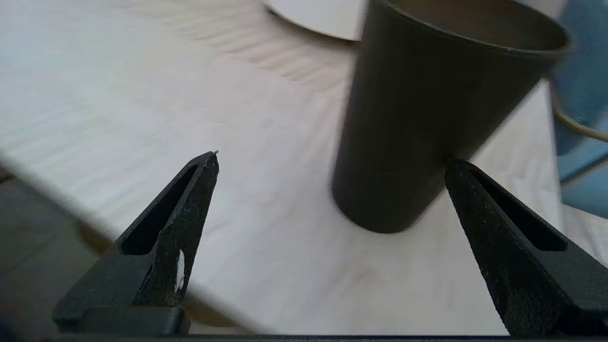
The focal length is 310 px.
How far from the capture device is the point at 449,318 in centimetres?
15.2

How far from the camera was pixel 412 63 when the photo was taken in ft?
0.349

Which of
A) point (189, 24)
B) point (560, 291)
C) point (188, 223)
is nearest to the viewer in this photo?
point (560, 291)

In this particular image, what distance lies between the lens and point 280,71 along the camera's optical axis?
12.22 inches

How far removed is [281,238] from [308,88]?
0.554 ft

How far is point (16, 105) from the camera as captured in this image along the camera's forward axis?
22.1cm

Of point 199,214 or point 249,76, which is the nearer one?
point 199,214

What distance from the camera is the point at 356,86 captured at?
0.449 feet

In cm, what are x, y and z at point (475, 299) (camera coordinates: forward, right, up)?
(16.2, 8.9, -6.5)

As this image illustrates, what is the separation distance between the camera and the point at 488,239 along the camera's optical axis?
0.094 m

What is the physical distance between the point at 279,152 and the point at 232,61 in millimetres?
144

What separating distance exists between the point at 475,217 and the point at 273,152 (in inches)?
5.85

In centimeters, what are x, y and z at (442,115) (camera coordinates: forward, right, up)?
(11.4, 5.1, 2.2)

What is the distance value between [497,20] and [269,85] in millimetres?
193

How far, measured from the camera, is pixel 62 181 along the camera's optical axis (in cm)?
18.1

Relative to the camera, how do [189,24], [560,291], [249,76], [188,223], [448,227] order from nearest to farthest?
[560,291], [188,223], [448,227], [249,76], [189,24]

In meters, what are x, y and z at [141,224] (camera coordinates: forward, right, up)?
(0.085, -0.045, -0.013)

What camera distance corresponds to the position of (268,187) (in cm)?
19.9

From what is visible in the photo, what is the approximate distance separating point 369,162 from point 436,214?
0.271 ft

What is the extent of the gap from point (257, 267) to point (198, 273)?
0.029 metres

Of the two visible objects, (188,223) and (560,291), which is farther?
(188,223)

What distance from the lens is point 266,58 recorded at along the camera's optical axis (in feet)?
1.072

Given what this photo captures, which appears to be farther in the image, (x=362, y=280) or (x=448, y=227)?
(x=448, y=227)
